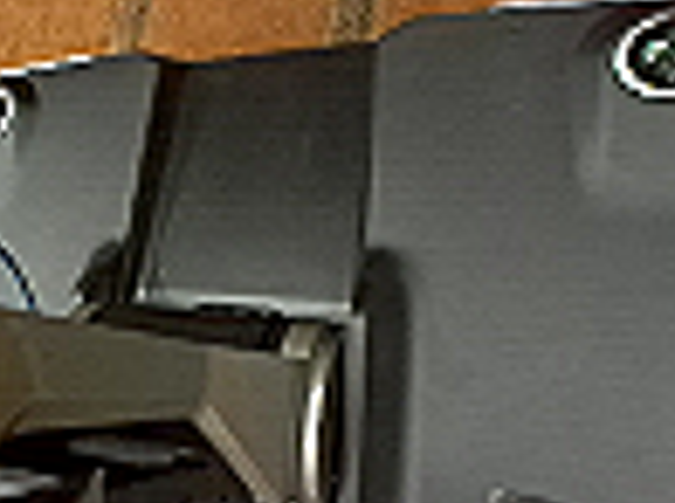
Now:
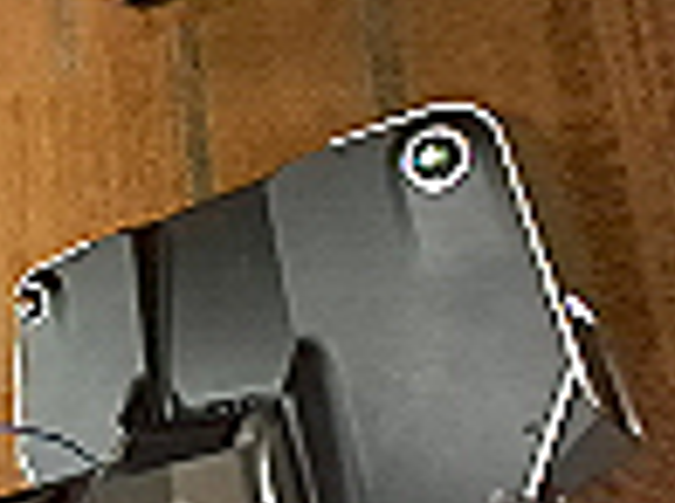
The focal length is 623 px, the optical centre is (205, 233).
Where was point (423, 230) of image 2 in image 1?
[615, 147]
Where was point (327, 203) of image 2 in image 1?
[472, 80]
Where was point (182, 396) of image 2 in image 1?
[165, 285]
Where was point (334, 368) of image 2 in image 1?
[422, 299]
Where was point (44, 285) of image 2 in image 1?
[12, 94]
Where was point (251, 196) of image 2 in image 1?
[338, 60]
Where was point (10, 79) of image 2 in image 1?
out of view
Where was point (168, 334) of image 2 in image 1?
[168, 203]
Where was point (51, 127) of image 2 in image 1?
out of view
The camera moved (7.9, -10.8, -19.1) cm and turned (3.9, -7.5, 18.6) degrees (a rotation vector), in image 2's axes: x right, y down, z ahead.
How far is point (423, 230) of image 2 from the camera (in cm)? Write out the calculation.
In image 1: (615, 147)
Lens distortion: small
Corrected for the turn = (615, 147) rotated by (-3.9, 7.5, -18.6) degrees = (686, 33)
Disparity in x = 686 - 423 = 263 px
Pixels from centre = 686 - 205 = 481 px
Depth = (focal length * move right - pixels from centre * move ahead) / disparity = (623 * 7.9 - 481 * (-19.1)) / 263 = (4921.7 - (-9187.1)) / 263 = 14108.8 / 263 = 53.6 cm
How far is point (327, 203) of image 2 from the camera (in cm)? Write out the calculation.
In image 1: (472, 80)
Lens distortion: small
Corrected for the turn = (472, 80) rotated by (-3.9, 7.5, -18.6) degrees = (506, 22)
Disparity in y = 22 - 203 = -181 px
Pixels from centre = 22 - 233 = -211 px
Depth = (focal length * move down - pixels from centre * move ahead) / disparity = (623 * (-10.8) - (-211) * (-19.1)) / (-181) = (-6728.4 - 4030.1) / (-181) = -10758.5 / (-181) = 59.4 cm
